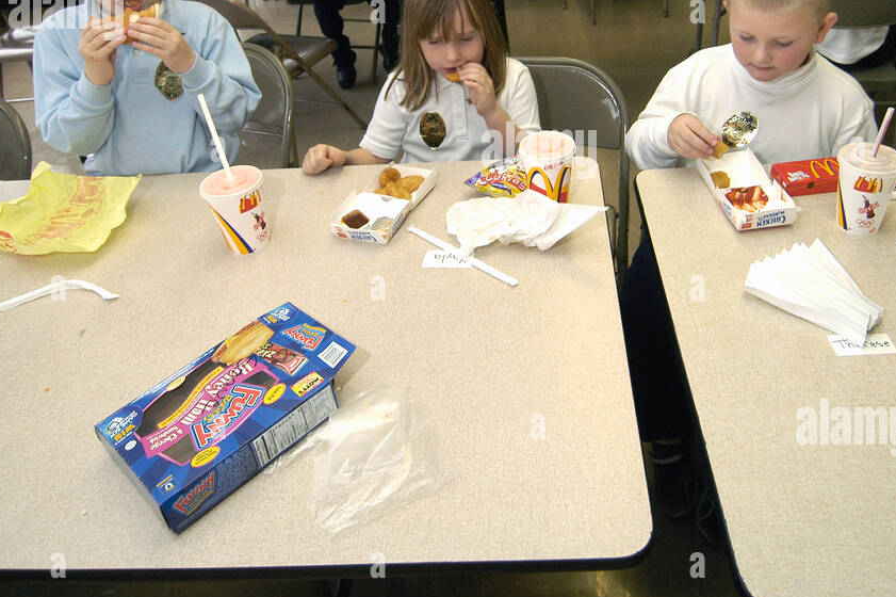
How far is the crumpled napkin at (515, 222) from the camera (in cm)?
121.1
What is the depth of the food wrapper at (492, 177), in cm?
133.7
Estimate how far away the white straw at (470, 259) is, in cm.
117.8
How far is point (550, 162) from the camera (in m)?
1.255
